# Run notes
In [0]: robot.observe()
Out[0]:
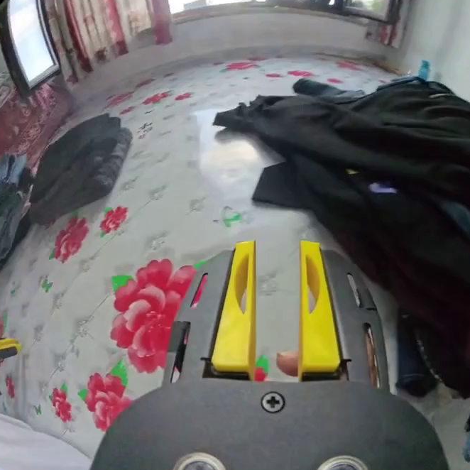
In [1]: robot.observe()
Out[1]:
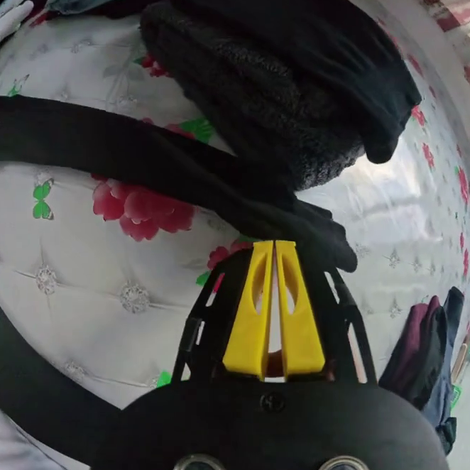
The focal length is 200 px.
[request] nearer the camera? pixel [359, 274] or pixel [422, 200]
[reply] The nearer one is pixel [359, 274].
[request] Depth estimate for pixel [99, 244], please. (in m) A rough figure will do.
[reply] Maybe 0.22 m.
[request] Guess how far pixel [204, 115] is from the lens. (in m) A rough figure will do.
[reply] Approximately 0.25 m.
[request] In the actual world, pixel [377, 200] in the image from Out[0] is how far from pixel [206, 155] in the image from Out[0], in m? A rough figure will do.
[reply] That's roughly 0.47 m.
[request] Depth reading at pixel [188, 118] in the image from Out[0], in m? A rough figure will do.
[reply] Estimated at 0.71 m.
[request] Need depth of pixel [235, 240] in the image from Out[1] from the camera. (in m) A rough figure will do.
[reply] It's about 0.26 m away.
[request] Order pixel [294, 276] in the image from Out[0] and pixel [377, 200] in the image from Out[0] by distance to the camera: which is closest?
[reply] Pixel [377, 200] in the image from Out[0] is in front.
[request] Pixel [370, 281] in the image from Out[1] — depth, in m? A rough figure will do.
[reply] About 0.33 m.
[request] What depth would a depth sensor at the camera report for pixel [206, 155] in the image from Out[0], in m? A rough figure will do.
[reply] It's roughly 0.56 m from the lens.
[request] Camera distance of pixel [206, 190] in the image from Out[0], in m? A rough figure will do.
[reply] Close to 0.49 m.
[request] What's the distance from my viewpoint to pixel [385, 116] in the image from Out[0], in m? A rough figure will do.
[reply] That's 0.27 m.
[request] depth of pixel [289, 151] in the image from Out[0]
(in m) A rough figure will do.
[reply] Its depth is about 0.43 m.
